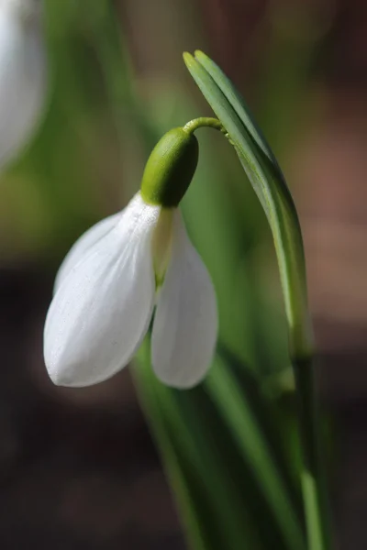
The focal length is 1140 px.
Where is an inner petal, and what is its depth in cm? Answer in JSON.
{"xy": [162, 244], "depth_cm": 13.8}
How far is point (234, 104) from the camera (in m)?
0.13
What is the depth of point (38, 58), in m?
0.17
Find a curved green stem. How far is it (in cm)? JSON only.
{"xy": [204, 124], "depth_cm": 13.1}
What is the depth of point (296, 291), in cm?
13.7
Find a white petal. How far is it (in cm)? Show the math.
Location: (103, 303)
Edge pixels: (66, 384), (147, 204)
Apparent size = √((147 - 66)² + (384 - 204)²) = 197 px
Actual size ≈ 2.3 cm
Depth = focal length × actual size / apparent size = 1140 × 2.3 / 197 = 13.3 cm
